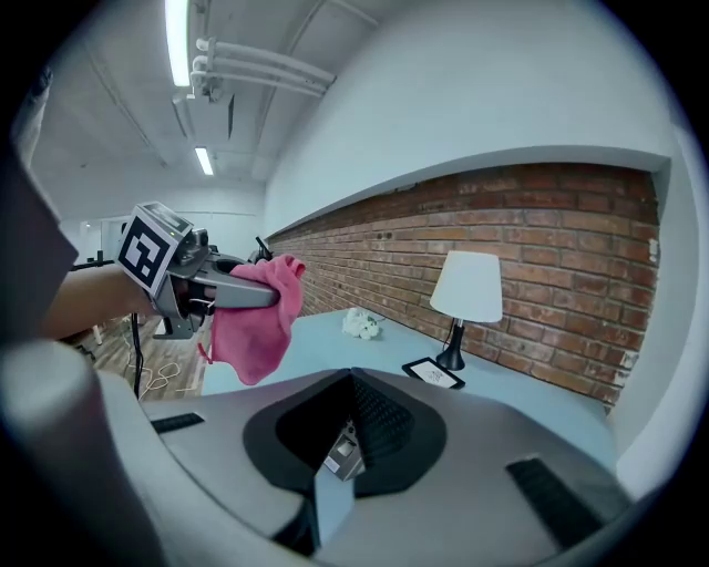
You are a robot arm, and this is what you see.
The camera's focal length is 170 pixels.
What's the distance to the cloth at [253, 322] from the camera position? Answer: 18.0 cm
From where the camera stands, is the spot at [233, 166] or the spot at [240, 191] closer? Answer: The spot at [233, 166]
depth of the spot at [410, 390] Answer: 7.6 cm
distance camera the spot at [321, 260] Answer: 148.2 cm
Need to know if the spot at [419, 156] is further from the camera than the spot at [484, 385]. (Y/N) Answer: Y
How far into the scene is the spot at [222, 289], counting from the camera? Answer: 15.0 cm
